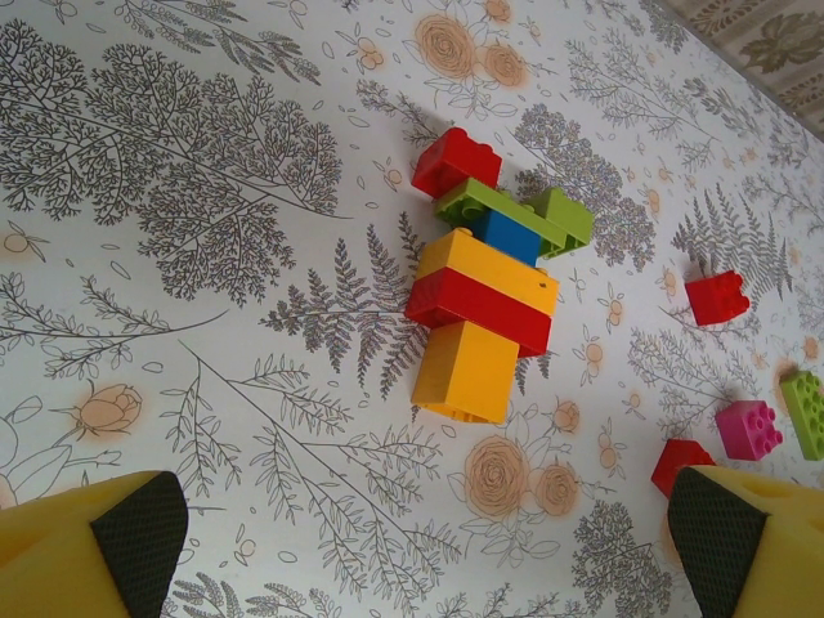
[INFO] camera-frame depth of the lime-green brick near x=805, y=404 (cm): 38.6
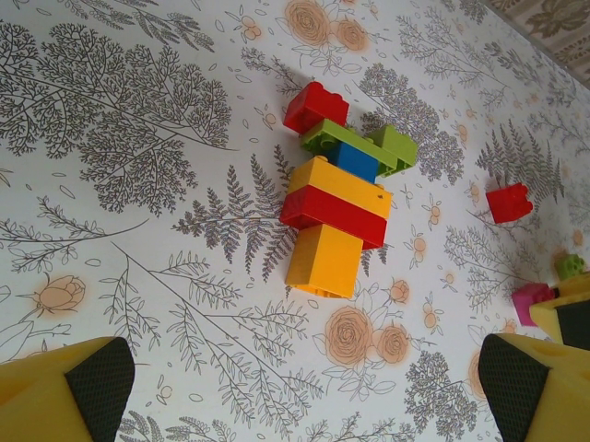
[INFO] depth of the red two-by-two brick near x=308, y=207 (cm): 21.5
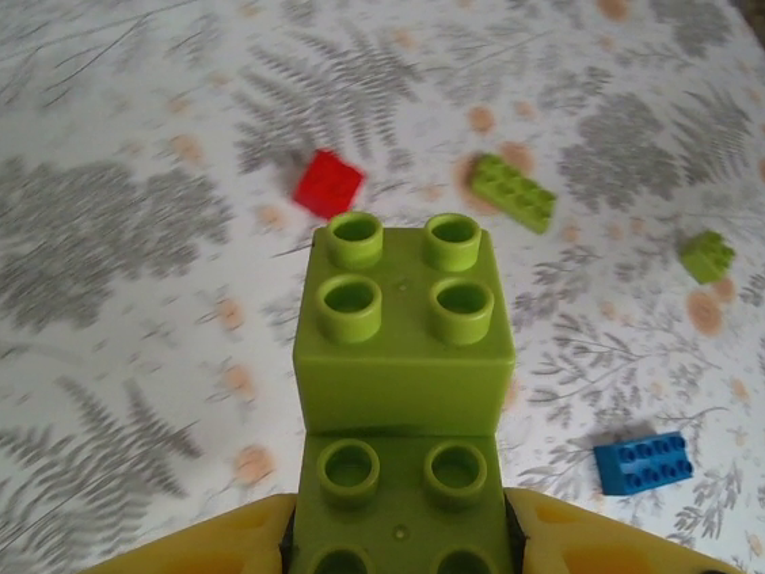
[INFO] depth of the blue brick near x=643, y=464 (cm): 33.5
